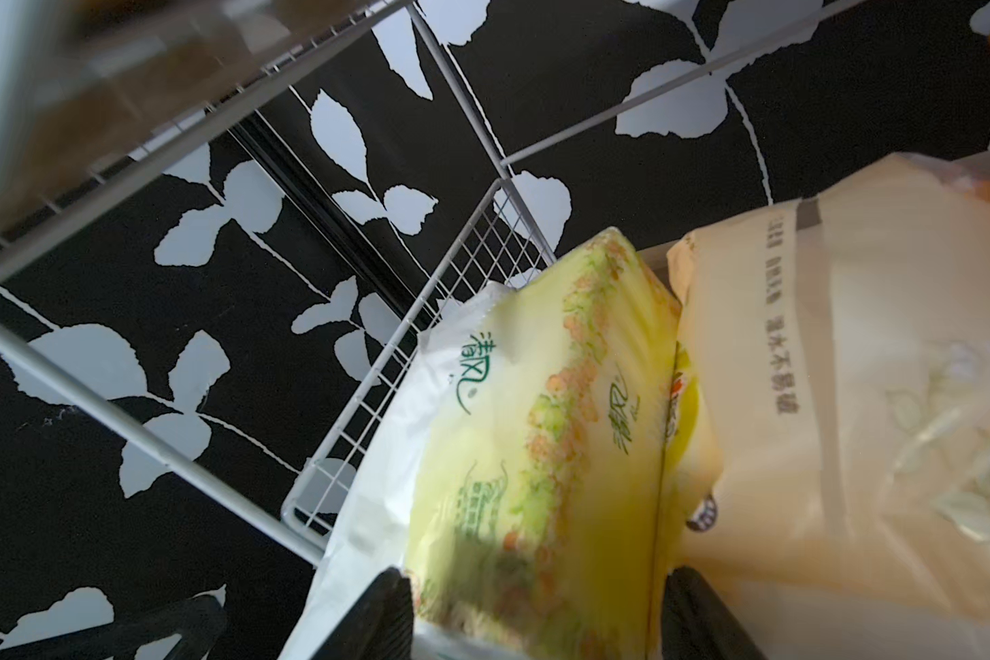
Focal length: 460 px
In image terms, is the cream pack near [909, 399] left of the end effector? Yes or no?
No
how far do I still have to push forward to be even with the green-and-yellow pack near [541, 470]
1.5 centimeters
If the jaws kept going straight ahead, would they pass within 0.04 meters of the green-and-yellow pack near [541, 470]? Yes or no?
Yes
